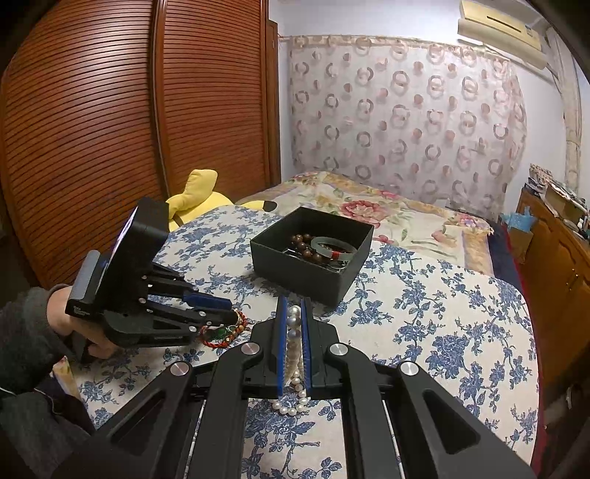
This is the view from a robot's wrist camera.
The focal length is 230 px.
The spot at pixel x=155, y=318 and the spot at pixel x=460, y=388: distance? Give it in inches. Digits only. 11.8
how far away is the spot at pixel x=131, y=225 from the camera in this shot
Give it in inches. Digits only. 4.7
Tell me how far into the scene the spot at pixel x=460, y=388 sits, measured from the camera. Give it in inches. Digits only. 6.0
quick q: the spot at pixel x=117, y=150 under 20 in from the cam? No
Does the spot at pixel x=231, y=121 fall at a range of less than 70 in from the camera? Yes
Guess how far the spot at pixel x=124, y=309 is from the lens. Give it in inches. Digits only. 5.4
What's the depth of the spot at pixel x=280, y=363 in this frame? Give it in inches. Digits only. 3.0
